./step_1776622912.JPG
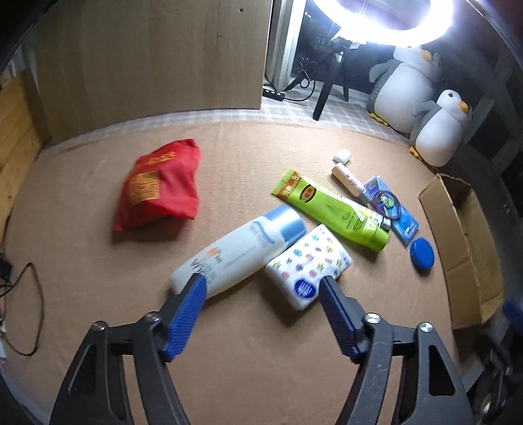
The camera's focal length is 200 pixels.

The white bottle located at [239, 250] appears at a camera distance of 18.5 cm.
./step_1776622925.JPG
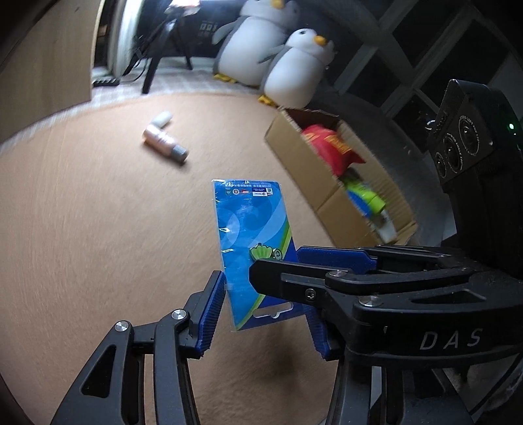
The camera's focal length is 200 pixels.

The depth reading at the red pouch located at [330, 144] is 26.8 cm.
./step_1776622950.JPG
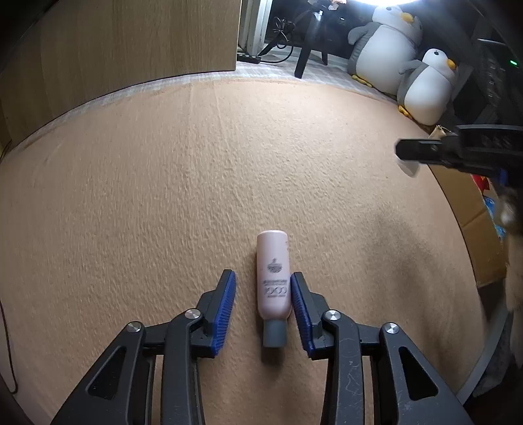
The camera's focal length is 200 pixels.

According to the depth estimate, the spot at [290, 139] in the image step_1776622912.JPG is 31.6 cm from the camera.
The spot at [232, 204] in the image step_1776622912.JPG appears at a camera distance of 24.1 cm.
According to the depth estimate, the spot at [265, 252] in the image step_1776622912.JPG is 18.9 cm from the camera.
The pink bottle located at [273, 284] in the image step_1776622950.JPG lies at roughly 10.6 cm from the camera.
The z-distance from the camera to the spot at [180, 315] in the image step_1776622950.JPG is 7.6 cm.
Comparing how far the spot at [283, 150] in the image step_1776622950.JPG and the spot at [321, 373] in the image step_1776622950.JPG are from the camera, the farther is the spot at [283, 150] in the image step_1776622950.JPG.
